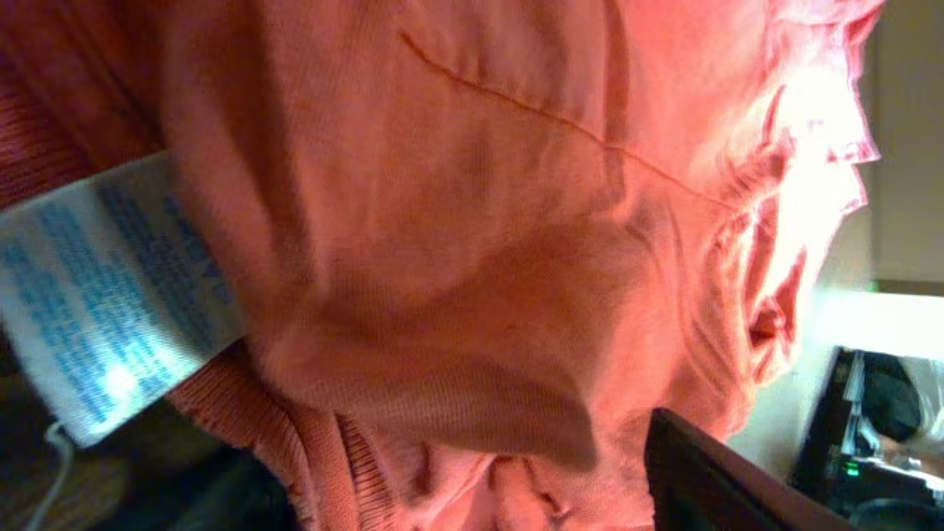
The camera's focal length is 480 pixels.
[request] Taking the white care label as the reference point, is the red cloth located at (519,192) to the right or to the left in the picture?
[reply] right
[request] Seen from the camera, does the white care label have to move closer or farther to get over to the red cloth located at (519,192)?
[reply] farther
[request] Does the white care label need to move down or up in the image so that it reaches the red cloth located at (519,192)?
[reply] up
